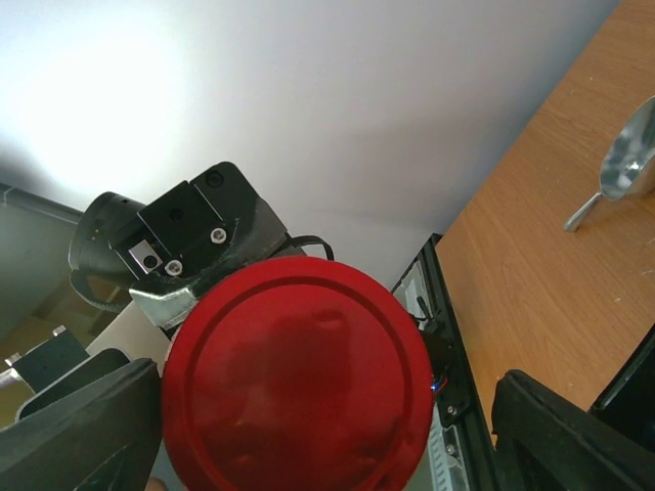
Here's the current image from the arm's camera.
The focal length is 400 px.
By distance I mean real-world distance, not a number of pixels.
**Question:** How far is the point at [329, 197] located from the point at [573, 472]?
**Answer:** Close to 775mm.

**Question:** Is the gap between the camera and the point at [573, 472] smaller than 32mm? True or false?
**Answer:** False

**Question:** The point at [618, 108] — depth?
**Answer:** Its depth is about 479mm.

